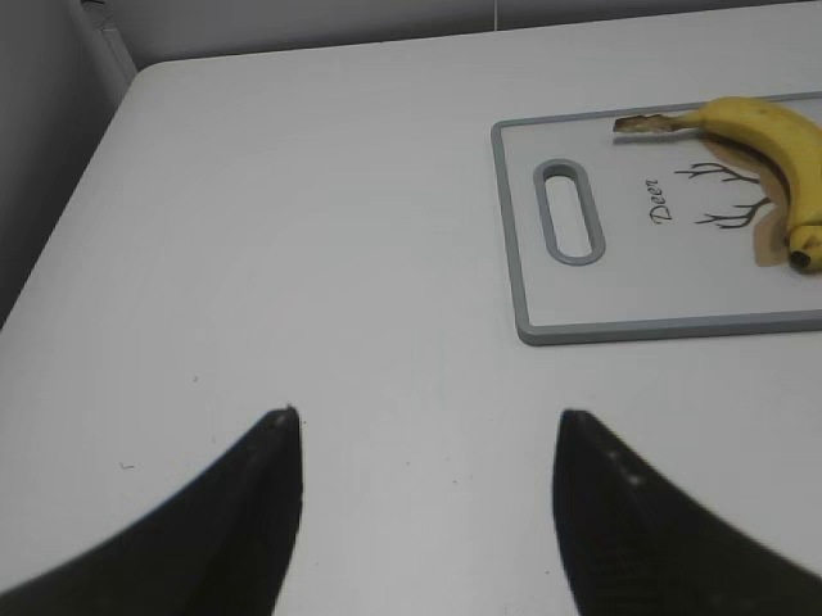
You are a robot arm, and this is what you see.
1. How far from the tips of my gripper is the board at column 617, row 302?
~315 mm.
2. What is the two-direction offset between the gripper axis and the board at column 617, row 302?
127 mm right, then 78 mm down.
